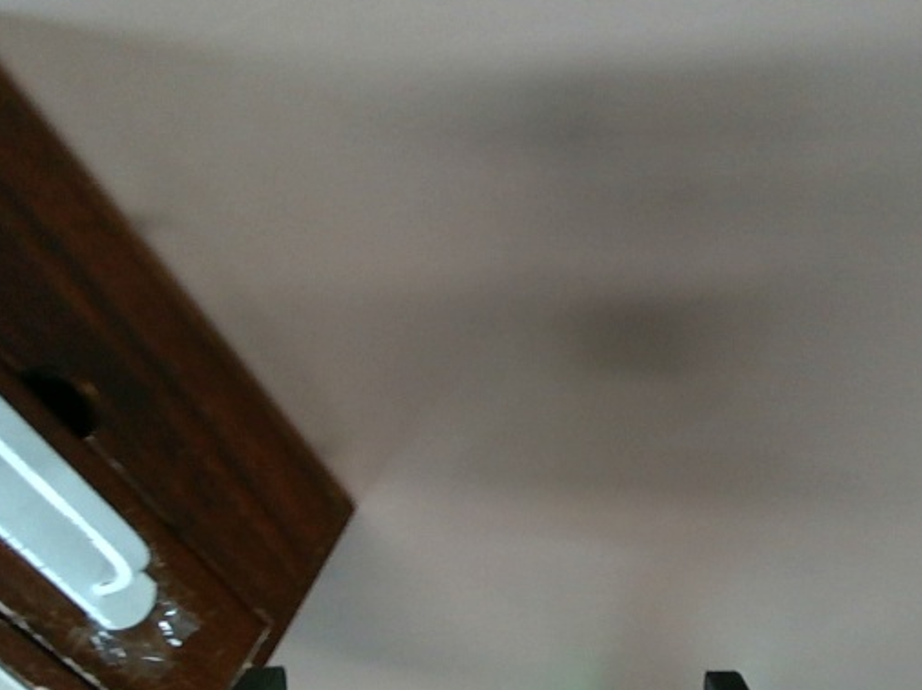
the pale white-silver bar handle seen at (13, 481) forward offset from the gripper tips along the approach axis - 13.9 cm.
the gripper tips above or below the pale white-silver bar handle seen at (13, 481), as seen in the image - Below.
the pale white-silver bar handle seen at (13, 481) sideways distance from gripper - 21.2 cm to the left.
